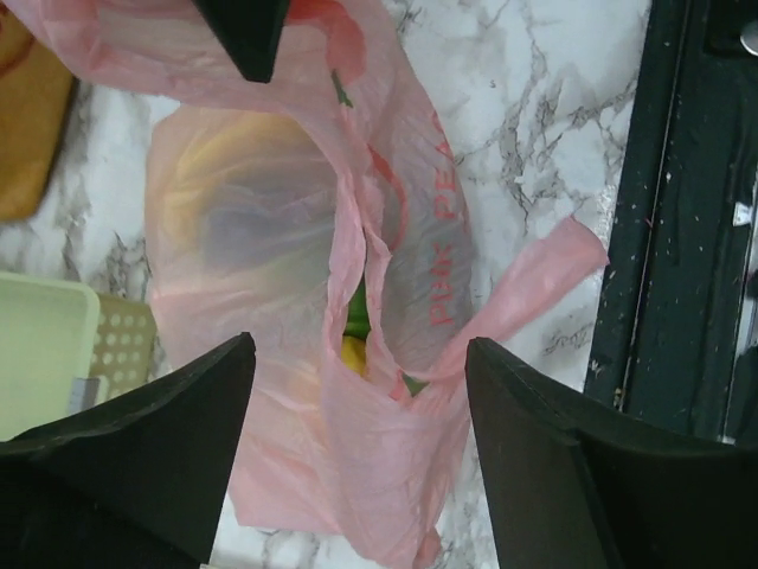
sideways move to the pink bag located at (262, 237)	left 7.8cm
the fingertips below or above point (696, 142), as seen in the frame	below
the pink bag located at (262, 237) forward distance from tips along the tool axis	15.7cm
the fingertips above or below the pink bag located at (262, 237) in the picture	below
